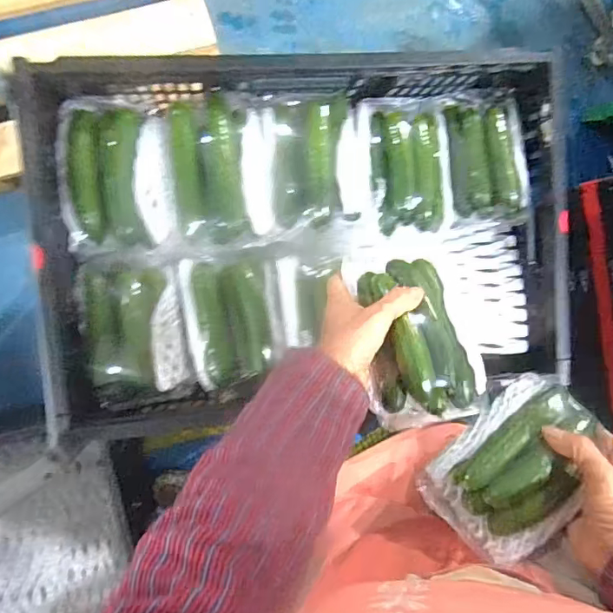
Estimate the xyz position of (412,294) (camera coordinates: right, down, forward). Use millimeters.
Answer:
(95, -11, 441)

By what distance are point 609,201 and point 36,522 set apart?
4.274 ft

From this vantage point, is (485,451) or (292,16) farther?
(292,16)

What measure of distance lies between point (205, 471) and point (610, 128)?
49.30 inches

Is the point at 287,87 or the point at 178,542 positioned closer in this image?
the point at 178,542

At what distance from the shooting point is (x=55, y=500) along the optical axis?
3.389 ft

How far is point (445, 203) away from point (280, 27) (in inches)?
29.07

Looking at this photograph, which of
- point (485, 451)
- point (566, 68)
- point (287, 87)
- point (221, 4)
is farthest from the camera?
point (566, 68)

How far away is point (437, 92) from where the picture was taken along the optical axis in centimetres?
65.3

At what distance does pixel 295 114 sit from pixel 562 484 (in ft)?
1.596

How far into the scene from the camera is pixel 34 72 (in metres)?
0.493

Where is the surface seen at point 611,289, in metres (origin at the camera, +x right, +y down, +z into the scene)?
(0.593, -0.033, 0.958)

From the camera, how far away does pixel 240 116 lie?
0.591 meters

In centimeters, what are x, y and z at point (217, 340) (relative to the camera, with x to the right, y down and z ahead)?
(-10.4, 4.0, 57.7)

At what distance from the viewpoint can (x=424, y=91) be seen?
0.642 meters

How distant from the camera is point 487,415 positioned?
0.485 metres

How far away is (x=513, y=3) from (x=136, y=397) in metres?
1.252

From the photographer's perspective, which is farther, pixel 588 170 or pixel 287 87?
pixel 588 170

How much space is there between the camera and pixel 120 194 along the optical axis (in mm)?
535

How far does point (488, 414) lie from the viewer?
0.485 meters

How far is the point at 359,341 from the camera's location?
1.377 feet

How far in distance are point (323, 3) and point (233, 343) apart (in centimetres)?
91.6

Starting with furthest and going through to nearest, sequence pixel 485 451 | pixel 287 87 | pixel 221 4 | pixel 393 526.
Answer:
1. pixel 221 4
2. pixel 287 87
3. pixel 393 526
4. pixel 485 451
